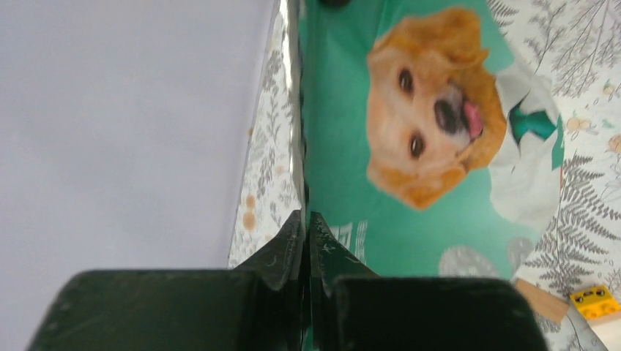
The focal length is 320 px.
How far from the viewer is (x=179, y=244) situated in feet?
2.006

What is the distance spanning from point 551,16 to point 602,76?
0.088 metres

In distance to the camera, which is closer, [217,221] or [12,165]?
[12,165]

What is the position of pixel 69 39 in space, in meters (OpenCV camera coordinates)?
(-0.316, -0.183, 0.407)

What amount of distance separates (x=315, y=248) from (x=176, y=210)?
55.5 cm

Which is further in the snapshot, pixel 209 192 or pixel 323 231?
pixel 209 192

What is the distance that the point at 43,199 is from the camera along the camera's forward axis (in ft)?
1.397

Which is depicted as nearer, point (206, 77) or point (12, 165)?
point (12, 165)

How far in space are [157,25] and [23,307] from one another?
1.484 ft

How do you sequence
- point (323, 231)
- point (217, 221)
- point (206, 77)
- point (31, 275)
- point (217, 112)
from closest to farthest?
point (323, 231) < point (31, 275) < point (206, 77) < point (217, 112) < point (217, 221)

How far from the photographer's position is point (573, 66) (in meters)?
0.341

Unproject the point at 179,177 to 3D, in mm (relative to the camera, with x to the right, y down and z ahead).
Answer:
(-244, -3, 576)

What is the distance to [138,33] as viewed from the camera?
0.465 meters

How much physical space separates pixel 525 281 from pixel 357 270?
1.246 feet

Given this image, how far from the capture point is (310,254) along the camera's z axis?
0.311 feet

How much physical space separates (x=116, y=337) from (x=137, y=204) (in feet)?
1.868

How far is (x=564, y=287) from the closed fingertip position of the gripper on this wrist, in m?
0.356

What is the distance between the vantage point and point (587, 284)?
1.089ft

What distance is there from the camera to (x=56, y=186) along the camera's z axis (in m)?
0.434

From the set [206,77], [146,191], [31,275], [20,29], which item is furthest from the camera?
[206,77]

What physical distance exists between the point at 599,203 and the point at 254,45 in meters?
0.597

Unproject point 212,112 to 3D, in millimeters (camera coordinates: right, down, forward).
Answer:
(-189, -127, 598)

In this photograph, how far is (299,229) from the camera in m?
0.117

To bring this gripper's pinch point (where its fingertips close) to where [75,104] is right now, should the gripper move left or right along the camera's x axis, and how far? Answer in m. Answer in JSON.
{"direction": "left", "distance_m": 0.323}

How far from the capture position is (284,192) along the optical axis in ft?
1.966

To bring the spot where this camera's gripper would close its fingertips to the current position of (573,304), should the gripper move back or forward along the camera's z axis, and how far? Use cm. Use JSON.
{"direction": "forward", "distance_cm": 18.8}

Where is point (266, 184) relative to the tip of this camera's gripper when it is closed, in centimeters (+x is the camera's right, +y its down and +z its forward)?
(-8.9, -0.7, 48.0)
